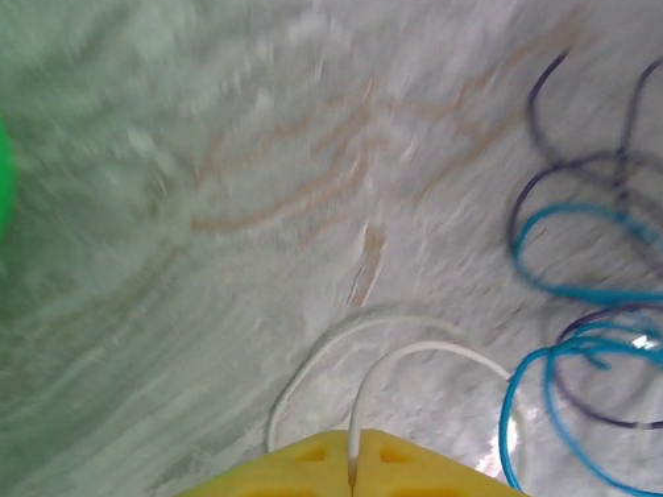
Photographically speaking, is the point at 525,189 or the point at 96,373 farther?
the point at 525,189

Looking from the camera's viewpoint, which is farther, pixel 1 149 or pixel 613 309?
pixel 613 309

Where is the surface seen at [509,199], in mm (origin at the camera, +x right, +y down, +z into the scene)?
(53, -15, 154)

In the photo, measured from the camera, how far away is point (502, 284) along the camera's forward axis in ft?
0.49

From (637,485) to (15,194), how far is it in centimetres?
19.0

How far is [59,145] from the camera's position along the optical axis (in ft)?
0.47

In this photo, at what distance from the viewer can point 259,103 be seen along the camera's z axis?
0.15 m

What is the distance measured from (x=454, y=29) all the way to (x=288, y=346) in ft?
0.36

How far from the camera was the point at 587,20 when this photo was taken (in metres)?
0.17

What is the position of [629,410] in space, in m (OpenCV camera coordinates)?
(0.087, 0.047, 0.146)

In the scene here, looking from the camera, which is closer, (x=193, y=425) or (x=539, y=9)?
(x=193, y=425)

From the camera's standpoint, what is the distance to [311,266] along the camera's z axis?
144 millimetres

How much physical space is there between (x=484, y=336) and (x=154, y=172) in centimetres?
10.3

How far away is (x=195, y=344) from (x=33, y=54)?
0.303 ft

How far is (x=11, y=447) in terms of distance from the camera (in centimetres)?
12.7

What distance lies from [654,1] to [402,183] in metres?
0.11

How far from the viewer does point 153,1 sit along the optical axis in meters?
0.15

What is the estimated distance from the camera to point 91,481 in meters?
0.13

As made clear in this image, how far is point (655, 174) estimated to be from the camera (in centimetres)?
16.1

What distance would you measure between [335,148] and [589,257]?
0.08 meters

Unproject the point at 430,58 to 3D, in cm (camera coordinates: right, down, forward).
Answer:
(3.0, -5.8, 16.0)
